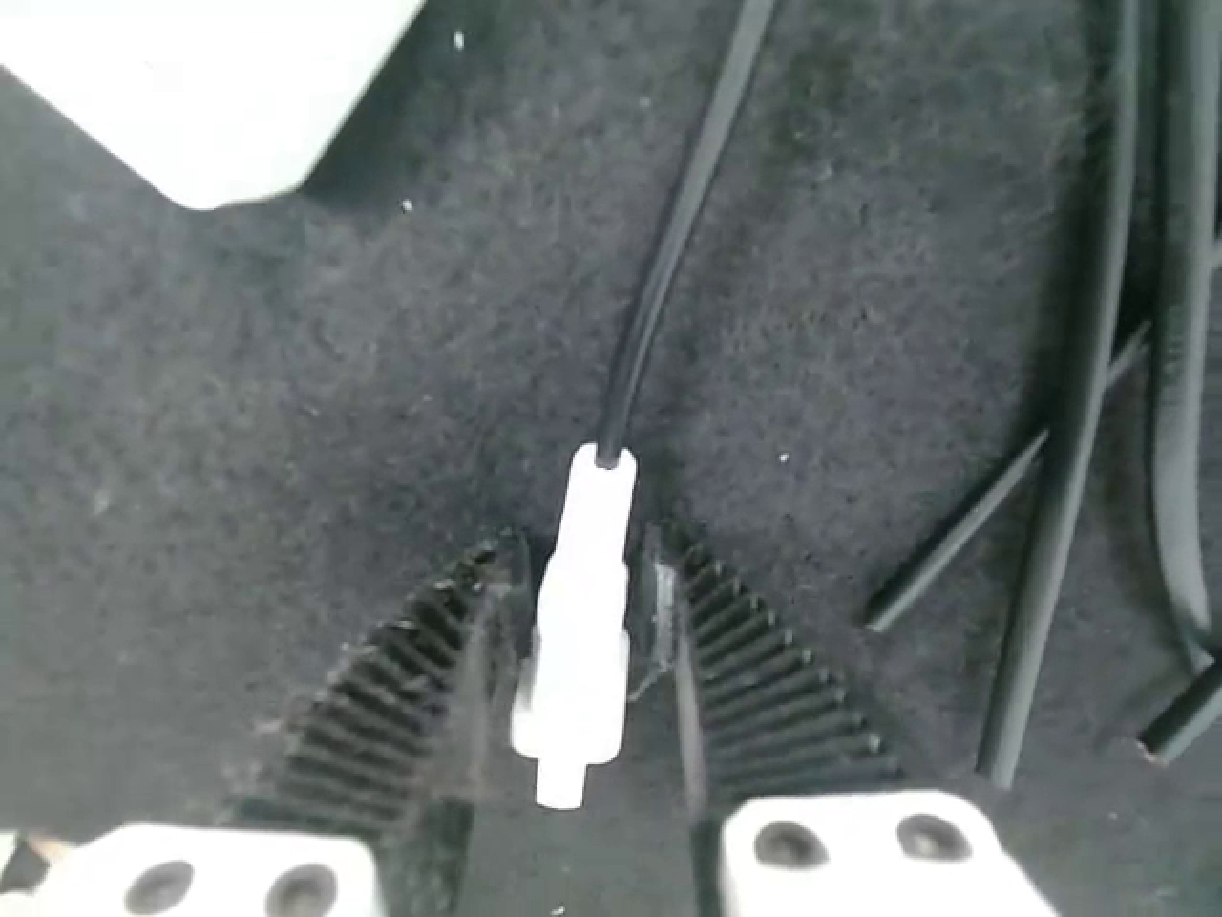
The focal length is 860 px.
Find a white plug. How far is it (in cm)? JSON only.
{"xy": [569, 702], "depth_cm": 11.1}
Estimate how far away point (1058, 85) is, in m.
0.095
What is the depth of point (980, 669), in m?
0.131
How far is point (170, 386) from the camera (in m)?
0.108
